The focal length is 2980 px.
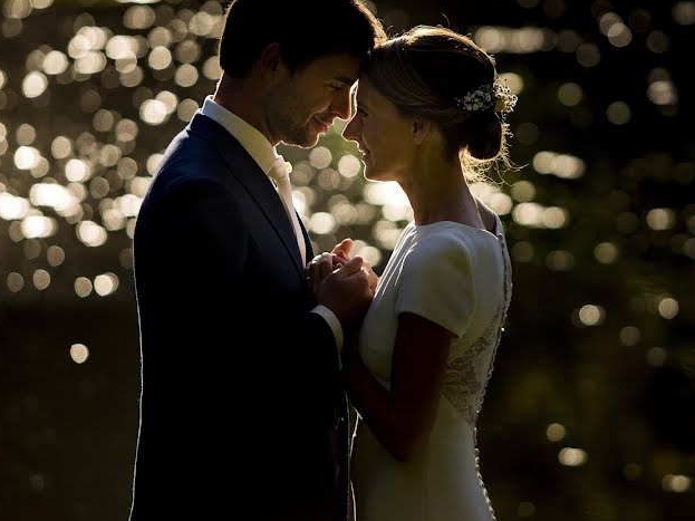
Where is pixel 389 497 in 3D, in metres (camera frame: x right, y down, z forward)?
(0.12, 0.69, 8.65)

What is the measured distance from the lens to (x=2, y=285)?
95.3 feet

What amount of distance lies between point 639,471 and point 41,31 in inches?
1816

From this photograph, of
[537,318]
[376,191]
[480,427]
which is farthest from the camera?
[376,191]

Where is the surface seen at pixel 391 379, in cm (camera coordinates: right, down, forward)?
(12, 33, 835)

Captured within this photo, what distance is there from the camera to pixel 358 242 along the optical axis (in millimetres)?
31314

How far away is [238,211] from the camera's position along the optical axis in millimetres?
7607

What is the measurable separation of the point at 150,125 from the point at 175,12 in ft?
65.2

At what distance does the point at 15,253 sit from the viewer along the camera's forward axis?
3260cm

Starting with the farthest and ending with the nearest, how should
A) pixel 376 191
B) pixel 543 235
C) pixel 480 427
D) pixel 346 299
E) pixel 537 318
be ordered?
pixel 376 191
pixel 543 235
pixel 537 318
pixel 480 427
pixel 346 299

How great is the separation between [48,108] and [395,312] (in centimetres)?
4276

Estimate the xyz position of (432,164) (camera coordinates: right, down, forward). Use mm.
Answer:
(246, -279, 8650)

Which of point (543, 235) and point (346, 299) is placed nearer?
point (346, 299)

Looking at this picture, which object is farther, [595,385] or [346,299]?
[595,385]

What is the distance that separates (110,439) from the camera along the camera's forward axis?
738 inches

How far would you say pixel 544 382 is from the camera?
21.4 m

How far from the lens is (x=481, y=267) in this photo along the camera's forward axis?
8265 mm

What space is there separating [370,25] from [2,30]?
54.9 m

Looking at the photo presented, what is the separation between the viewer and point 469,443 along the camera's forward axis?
8.79m

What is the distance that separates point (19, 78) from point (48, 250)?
72.9 ft

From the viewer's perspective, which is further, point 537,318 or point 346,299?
point 537,318

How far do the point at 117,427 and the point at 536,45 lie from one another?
34515 mm

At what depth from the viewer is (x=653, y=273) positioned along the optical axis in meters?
28.2
